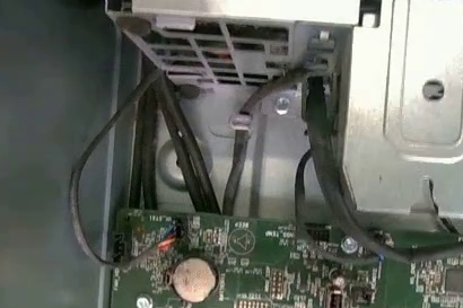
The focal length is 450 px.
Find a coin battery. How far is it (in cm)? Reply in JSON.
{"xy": [193, 280], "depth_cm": 20.5}
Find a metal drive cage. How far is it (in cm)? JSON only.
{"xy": [427, 73], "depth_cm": 12.7}
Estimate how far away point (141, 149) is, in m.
0.225
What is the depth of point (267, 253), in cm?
21.1
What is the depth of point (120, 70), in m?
0.203
